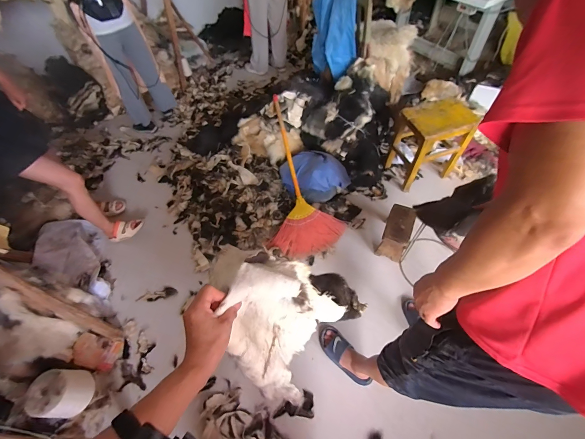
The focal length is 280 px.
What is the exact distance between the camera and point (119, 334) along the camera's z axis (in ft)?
4.25

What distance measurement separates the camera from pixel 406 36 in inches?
62.69

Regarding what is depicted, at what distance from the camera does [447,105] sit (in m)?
1.42

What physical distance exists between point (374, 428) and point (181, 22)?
278.9 centimetres

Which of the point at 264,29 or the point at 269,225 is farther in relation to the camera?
the point at 264,29

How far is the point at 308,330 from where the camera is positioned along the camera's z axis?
75.2cm

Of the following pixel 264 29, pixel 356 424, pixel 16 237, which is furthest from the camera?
pixel 264 29

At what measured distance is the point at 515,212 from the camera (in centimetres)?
34.2

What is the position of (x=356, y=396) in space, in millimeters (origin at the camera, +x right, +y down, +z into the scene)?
(258, 709, 1121)

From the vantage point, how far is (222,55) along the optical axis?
244.0cm

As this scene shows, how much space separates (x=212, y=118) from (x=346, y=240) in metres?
1.36

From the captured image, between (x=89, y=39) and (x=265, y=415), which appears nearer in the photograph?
(x=265, y=415)

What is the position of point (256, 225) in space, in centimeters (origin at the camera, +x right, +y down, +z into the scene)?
(-19.1, 3.0, 149.8)

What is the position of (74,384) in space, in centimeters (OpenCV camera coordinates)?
(-81.5, 61.8, 104.7)

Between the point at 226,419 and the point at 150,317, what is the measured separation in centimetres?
57.0

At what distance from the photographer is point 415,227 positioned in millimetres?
1327

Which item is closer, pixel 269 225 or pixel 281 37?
pixel 269 225

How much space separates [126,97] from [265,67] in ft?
3.53

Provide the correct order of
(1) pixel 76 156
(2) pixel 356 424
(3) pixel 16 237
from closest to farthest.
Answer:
(2) pixel 356 424 < (3) pixel 16 237 < (1) pixel 76 156

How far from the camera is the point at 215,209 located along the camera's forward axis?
5.230 ft

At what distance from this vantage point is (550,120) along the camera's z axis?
30.8cm

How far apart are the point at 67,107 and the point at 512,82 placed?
2.46 meters

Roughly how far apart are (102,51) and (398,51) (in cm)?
168.3
